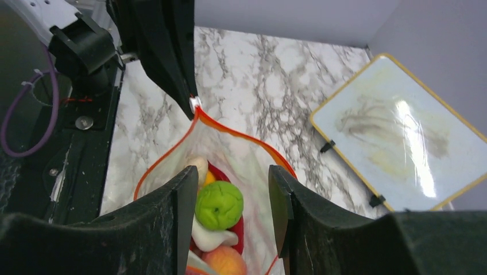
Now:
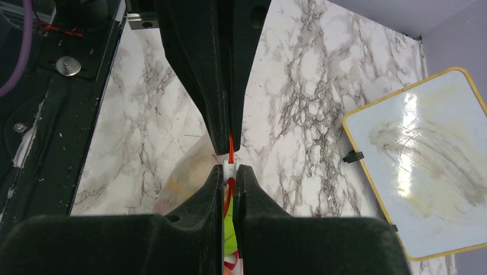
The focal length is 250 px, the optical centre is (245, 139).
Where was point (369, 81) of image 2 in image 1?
[329, 87]
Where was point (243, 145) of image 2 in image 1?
[229, 155]
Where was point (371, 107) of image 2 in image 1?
[329, 102]
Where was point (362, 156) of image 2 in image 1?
[334, 143]
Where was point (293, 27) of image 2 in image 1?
[253, 61]
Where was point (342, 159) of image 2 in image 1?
[320, 151]
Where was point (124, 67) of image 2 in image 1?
[125, 116]
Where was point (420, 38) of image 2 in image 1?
[367, 46]
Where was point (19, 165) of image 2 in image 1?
[55, 199]
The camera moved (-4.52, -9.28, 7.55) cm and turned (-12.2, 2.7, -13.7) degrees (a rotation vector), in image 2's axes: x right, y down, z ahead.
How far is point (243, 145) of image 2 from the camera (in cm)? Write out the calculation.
Same point in image 1: (229, 155)
Lens distortion: small
Corrected for the turn = (229, 155) rotated by (12.2, -2.7, 13.7) degrees = (220, 96)
Disparity in y = 96 − 145 = -49 px
Pixels from centre = 96 − 139 = -43 px
Depth = (focal length × move down − pixels from centre × move ahead) ÷ disparity = (250 × (-9.28) − (-43) × 7.55) ÷ (-49) = (-2320 − (-324.65)) ÷ (-49) = -1995.35 ÷ (-49) = 40.7 cm
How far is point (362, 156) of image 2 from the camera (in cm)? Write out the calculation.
Same point in image 1: (334, 143)
Lens distortion: small
Corrected for the turn = (334, 143) rotated by (12.2, -2.7, 13.7) degrees = (325, 110)
Disparity in y = 110 − 156 = -46 px
Pixels from centre = 110 − 139 = -29 px
Depth = (focal length × move down − pixels from centre × move ahead) ÷ disparity = (250 × (-9.28) − (-29) × 7.55) ÷ (-46) = (-2320 − (-218.95)) ÷ (-46) = -2101.05 ÷ (-46) = 45.7 cm
